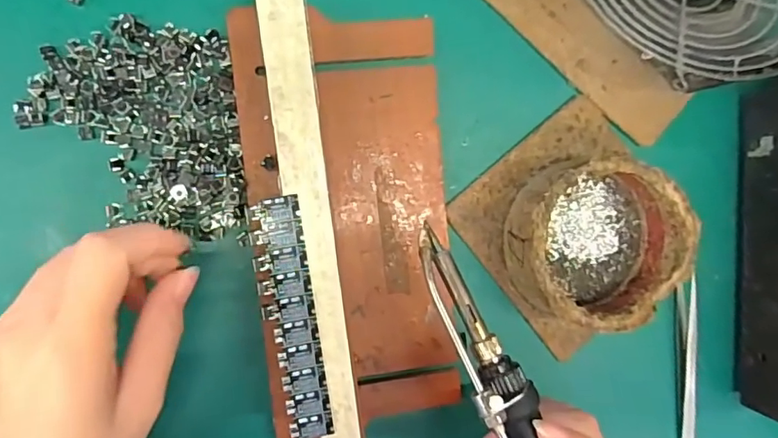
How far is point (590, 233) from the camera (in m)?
0.253
